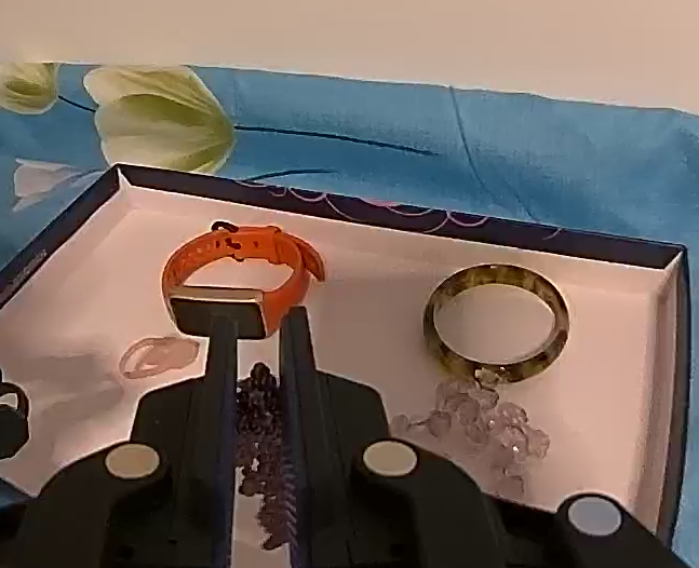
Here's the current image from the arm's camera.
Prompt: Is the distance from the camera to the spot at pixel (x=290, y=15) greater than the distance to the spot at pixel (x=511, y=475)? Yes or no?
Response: yes

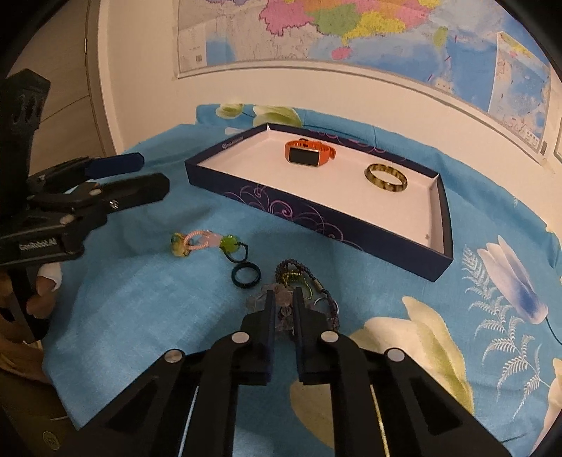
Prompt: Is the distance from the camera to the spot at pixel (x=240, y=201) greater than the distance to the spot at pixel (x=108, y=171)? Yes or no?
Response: yes

